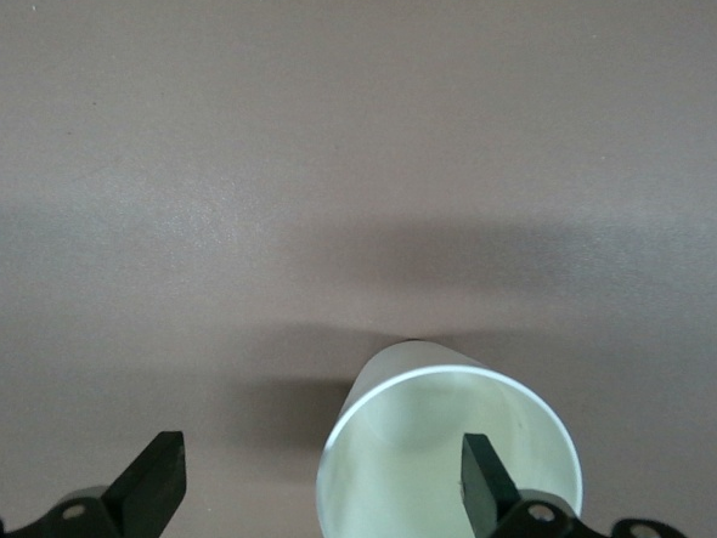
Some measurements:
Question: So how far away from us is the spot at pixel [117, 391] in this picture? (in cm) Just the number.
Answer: 21.7

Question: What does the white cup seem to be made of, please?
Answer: It seems to be made of plastic or coated paper.

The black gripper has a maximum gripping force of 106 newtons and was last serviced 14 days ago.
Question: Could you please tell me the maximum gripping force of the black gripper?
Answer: 106 newtons

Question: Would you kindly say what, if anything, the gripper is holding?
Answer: Nothing appears to be gripped.

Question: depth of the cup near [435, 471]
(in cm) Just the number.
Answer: 20.6

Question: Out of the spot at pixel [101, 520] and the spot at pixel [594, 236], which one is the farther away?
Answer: spot at pixel [594, 236]

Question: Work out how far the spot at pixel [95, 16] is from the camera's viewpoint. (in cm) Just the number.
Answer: 20.7

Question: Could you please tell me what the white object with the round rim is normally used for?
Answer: It is normally used for holding a drink or food.

